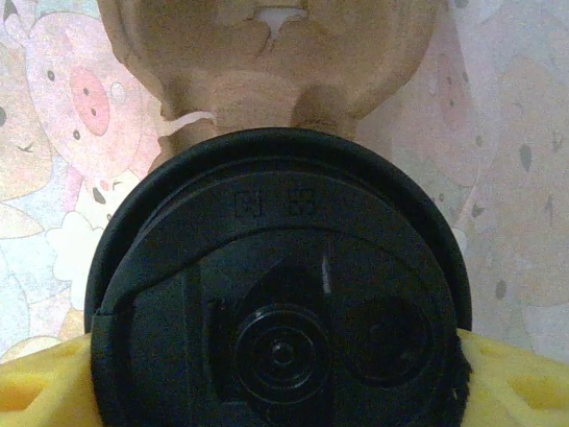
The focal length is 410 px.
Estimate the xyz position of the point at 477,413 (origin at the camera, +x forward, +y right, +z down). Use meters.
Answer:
(0.072, 0.033, 0.035)

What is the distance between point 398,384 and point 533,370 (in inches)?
0.90

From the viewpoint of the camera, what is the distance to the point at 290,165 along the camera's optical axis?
81mm

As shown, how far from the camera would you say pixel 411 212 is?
94mm

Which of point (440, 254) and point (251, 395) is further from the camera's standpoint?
point (440, 254)

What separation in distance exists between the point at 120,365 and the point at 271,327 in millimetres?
29

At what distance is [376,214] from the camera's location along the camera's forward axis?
7.7cm

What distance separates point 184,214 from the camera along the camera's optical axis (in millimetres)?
74

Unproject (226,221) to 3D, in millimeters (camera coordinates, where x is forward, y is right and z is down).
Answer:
(74, -11, 1)

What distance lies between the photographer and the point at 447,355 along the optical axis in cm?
8.3

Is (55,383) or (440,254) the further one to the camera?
(440,254)

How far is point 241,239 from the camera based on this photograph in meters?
0.074

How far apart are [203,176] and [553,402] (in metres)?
0.075

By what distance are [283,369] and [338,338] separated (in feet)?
0.037

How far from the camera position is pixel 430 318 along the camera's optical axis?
0.257 ft

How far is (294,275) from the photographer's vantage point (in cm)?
7.5

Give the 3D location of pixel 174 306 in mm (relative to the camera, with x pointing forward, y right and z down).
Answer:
(74, -20, 17)

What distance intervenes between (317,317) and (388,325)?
0.58 inches

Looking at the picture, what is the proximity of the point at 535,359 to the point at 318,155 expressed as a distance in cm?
5.7

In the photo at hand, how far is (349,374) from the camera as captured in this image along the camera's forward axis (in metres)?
0.077
